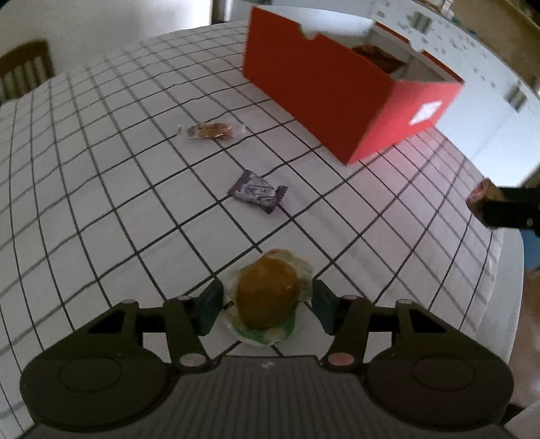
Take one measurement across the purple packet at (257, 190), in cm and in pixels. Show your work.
True size ≈ 4.2 cm
Edges: (236, 181), (280, 201)
Size in the image = √((280 − 236)² + (201 − 181)²) = 48 px
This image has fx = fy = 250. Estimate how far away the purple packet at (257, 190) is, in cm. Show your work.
Distance from the camera = focal length × true size / size in the image = 250 × 4.2 / 48 = 21.9 cm
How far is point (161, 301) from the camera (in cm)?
15.7
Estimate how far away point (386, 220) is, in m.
0.224
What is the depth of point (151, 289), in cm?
16.0
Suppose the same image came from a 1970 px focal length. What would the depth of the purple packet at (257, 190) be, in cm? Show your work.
Distance from the camera = focal length × true size / size in the image = 1970 × 4.2 / 48 = 172.4 cm
